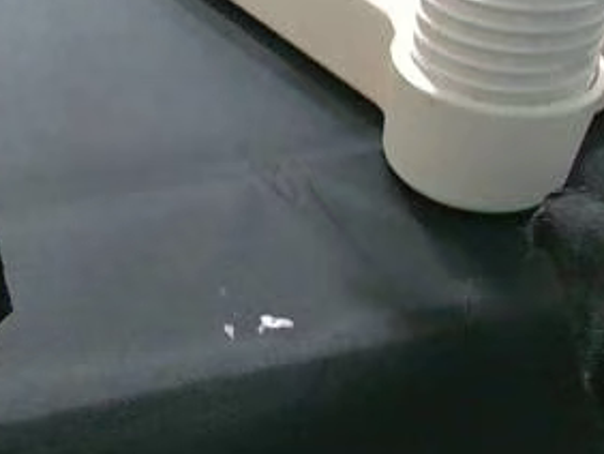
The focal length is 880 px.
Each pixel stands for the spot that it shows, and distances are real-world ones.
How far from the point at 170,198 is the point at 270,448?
0.249 feet

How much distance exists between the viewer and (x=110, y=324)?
20.1 cm

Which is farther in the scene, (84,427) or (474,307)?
(474,307)

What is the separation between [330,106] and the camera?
272 mm

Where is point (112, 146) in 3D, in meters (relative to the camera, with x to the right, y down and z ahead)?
(-0.056, -0.023, 0.253)

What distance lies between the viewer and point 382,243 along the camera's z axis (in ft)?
0.74

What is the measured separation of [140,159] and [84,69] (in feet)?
0.18

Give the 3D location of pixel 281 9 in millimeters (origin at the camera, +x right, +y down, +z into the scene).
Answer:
(-7, -73, 293)

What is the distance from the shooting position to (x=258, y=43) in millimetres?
300

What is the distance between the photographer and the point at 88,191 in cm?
23.7

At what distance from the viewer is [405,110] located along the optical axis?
21.7 centimetres

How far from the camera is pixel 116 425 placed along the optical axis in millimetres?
183

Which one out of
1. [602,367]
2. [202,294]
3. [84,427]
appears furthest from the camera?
[202,294]

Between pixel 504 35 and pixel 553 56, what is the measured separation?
0.043ft

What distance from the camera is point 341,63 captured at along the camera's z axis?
27.5 cm

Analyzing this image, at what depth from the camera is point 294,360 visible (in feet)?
0.65

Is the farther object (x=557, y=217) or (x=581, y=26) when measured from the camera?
(x=581, y=26)

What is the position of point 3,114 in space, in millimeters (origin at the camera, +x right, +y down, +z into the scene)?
(-93, -35, 263)

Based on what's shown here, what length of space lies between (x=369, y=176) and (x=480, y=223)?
1.32 inches

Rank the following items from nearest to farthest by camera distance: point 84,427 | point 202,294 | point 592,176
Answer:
point 84,427 → point 202,294 → point 592,176

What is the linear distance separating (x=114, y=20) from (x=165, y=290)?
13.9 centimetres

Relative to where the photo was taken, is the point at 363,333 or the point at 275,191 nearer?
the point at 363,333

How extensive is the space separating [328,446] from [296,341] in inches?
0.93
